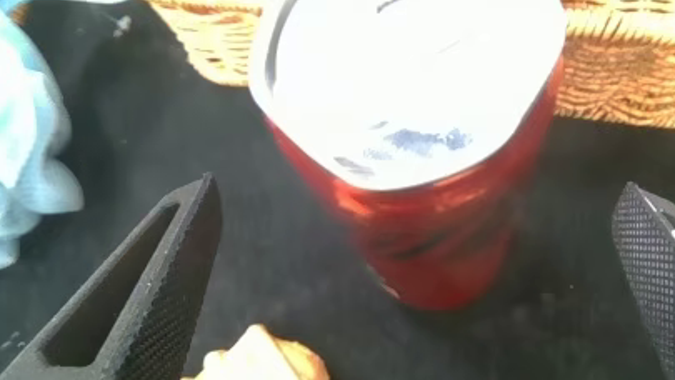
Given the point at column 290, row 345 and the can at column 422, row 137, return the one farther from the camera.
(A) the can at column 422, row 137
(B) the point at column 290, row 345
B
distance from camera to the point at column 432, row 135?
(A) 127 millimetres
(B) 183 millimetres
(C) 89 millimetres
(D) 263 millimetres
C
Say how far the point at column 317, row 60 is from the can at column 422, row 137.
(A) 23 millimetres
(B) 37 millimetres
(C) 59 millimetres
A
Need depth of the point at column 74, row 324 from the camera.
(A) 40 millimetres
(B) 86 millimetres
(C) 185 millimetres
B
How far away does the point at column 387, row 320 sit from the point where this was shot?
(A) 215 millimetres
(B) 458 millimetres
A
